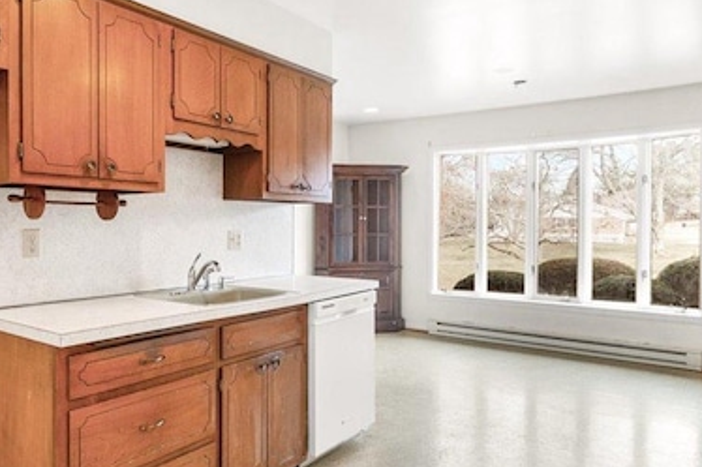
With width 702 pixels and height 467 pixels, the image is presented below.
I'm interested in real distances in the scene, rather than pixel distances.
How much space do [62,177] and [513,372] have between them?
4221mm

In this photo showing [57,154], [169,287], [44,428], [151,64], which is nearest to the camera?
[44,428]

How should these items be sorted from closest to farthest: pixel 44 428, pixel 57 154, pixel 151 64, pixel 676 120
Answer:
pixel 44 428, pixel 57 154, pixel 151 64, pixel 676 120

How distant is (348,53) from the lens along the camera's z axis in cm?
445

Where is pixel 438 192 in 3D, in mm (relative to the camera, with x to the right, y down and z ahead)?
(1017, -478, 7004)

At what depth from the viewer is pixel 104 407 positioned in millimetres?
1868

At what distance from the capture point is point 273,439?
2661mm

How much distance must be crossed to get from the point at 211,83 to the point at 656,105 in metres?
4.59

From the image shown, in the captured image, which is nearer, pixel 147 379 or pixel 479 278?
pixel 147 379

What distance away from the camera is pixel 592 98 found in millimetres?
6029

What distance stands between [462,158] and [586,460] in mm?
4266

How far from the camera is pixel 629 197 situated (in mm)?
5949

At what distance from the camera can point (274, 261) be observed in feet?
12.3

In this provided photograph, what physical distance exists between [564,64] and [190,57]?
3299 millimetres

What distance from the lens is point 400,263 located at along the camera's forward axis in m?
7.09

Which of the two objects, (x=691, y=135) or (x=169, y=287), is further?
(x=691, y=135)

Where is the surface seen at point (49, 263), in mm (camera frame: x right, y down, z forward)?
(-1312, 131, 2341)

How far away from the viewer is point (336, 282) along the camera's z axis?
136 inches

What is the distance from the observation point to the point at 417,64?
4.77 metres

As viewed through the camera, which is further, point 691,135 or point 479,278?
point 479,278

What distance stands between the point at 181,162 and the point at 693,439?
3482mm

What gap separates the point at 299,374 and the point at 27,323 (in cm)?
139

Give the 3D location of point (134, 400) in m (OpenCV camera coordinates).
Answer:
(-0.80, 0.61, 1.97)
